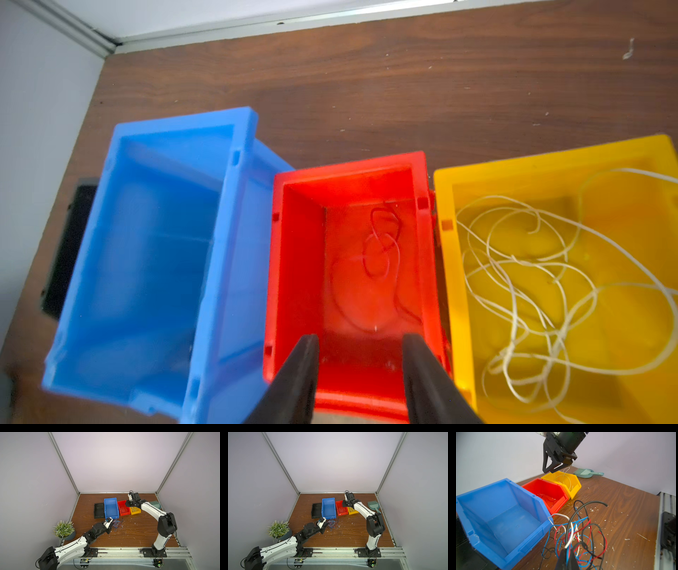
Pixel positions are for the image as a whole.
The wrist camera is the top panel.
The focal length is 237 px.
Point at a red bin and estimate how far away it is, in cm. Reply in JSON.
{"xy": [293, 257], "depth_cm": 19.8}
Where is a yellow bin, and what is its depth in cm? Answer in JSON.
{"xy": [445, 257], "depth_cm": 15.0}
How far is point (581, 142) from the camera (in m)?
0.211
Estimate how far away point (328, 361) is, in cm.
22.8
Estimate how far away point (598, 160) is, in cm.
13.8
